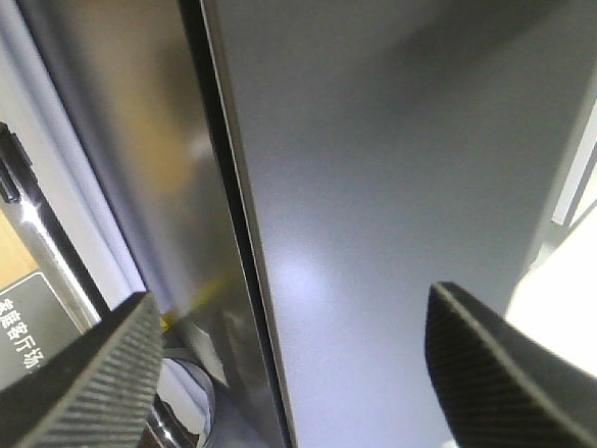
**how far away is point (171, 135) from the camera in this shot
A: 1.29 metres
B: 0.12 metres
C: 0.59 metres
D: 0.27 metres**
C

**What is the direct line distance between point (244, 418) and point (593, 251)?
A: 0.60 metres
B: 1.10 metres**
B

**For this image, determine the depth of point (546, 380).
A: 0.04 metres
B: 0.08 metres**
B

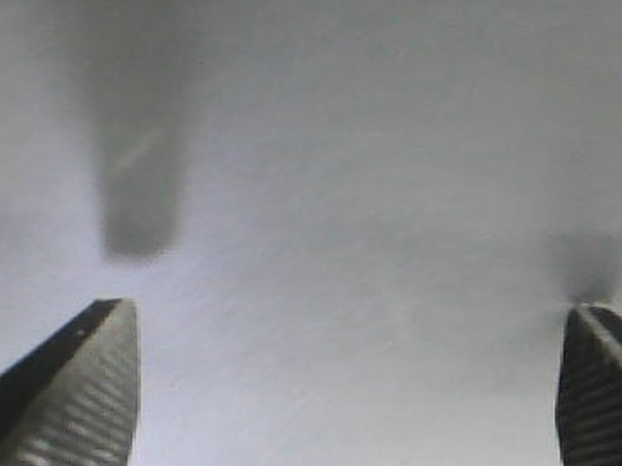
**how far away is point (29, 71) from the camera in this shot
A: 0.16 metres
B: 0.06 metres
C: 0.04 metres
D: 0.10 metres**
D

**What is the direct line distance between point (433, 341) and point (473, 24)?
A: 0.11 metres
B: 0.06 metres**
B

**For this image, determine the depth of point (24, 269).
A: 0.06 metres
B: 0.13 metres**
B

